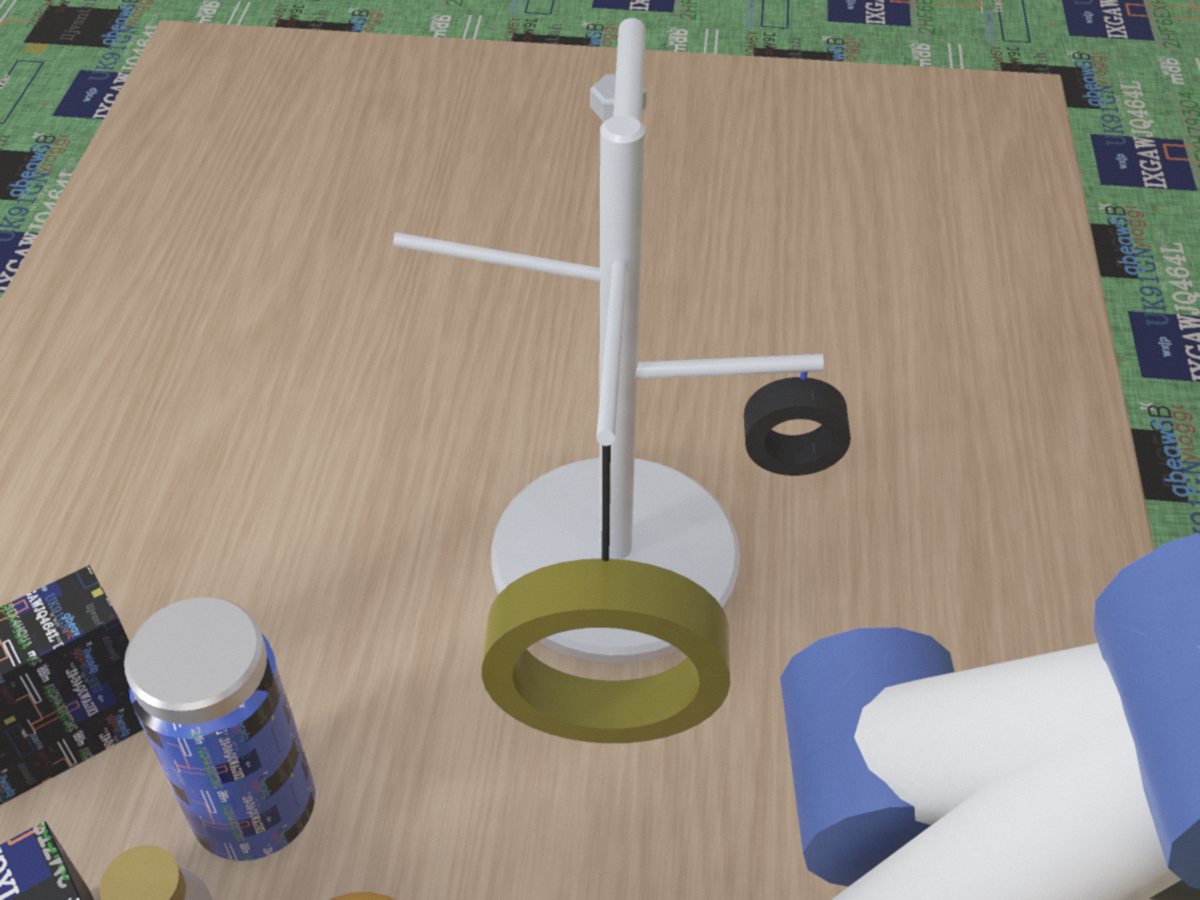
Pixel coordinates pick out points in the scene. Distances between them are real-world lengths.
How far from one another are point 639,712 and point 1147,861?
29.6 cm

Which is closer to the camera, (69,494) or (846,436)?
(846,436)

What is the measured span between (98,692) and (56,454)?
0.214 meters

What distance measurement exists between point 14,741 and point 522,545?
27.1cm

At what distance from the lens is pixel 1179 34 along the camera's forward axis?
7.599 ft

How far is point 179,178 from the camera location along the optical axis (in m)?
1.004

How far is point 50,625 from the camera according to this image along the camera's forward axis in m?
0.638

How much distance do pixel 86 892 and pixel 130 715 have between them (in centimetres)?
9.7

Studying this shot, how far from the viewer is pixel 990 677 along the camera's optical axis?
1.237 feet

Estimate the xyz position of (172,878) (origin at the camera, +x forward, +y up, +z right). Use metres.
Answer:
(0.542, -0.166, -0.166)

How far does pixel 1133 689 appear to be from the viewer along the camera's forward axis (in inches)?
12.36

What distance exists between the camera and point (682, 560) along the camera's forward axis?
761 millimetres

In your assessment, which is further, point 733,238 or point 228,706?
point 733,238

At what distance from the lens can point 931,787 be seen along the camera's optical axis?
15.36 inches

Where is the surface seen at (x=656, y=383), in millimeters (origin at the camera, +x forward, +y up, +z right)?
(869, 41, 35)

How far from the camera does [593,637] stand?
28.65 inches

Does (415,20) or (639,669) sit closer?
(639,669)

